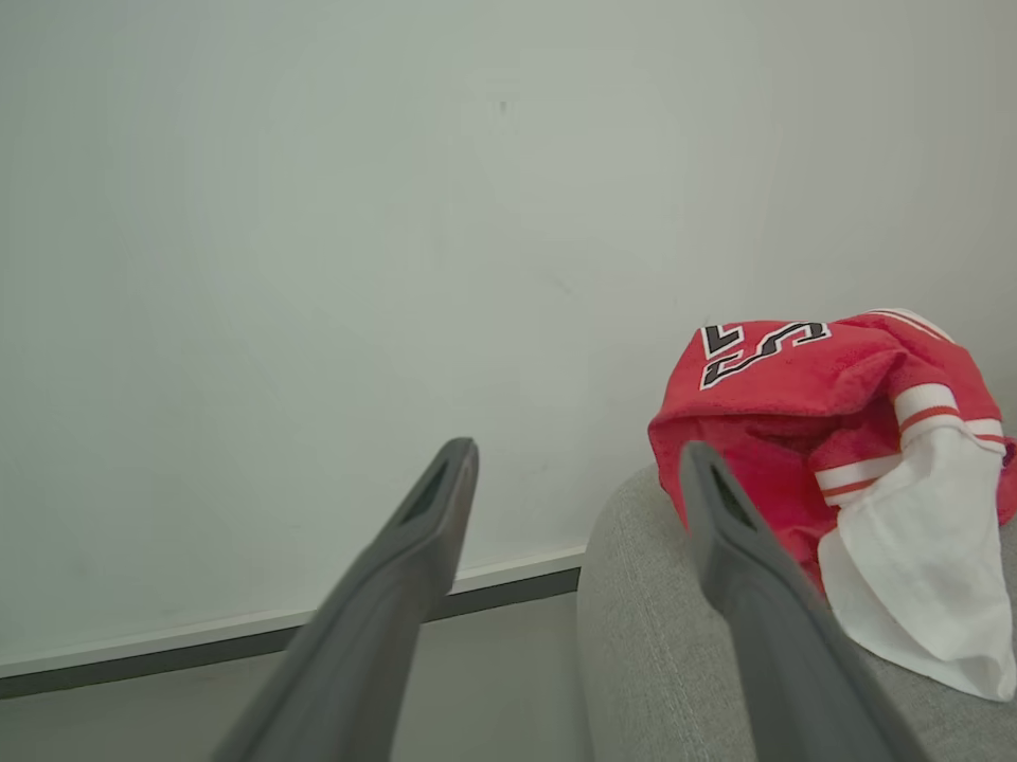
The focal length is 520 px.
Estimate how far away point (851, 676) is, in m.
0.060
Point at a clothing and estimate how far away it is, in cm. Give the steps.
Position in the image: (844, 409)
Edges: (692, 341), (999, 555)
Apparent size = sqrt((999 - 692)**2 + (555 - 341)**2) = 374 px
Physical size ~ 15.3 cm
Depth = focal length * physical size / apparent size = 520 * 15.3 / 374 = 21.3 cm
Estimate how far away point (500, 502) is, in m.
0.636
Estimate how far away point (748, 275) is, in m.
0.556
